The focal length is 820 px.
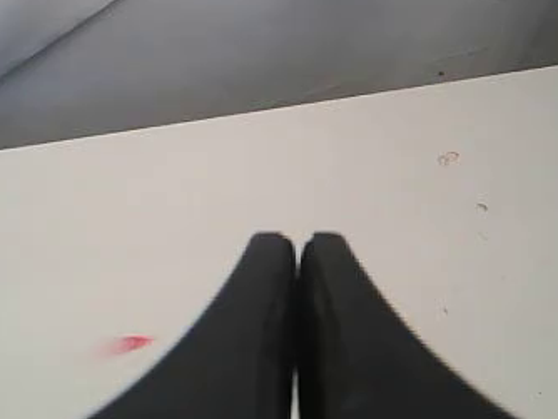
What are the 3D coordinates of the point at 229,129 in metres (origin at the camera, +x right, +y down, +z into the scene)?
(-0.042, -0.068, 0.694)

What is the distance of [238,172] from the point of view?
24.63 inches

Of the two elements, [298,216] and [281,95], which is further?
[281,95]

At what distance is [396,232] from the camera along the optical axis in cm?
51.7

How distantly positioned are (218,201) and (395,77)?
17.79 inches

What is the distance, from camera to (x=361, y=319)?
91 millimetres

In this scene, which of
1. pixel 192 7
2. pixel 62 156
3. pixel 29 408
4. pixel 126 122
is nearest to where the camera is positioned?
pixel 29 408

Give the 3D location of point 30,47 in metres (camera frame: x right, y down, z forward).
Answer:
(-0.296, -0.193, 0.971)

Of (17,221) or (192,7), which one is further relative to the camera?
(192,7)

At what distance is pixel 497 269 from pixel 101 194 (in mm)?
311

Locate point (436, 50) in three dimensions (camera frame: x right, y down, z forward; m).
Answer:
(0.187, -0.187, 0.957)

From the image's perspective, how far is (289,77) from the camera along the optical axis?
984 millimetres

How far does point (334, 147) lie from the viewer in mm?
629

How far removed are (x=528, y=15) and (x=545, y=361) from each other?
0.622 m

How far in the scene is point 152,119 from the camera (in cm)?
102.1

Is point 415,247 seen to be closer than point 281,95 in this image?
Yes

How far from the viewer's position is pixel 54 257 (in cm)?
57.1

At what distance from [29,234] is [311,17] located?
468 millimetres

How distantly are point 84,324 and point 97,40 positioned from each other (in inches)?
21.52

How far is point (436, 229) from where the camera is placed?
20.13 inches

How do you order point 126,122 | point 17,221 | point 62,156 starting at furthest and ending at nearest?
point 126,122 > point 62,156 > point 17,221

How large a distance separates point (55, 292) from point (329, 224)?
179mm

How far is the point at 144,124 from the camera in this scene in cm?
102.6
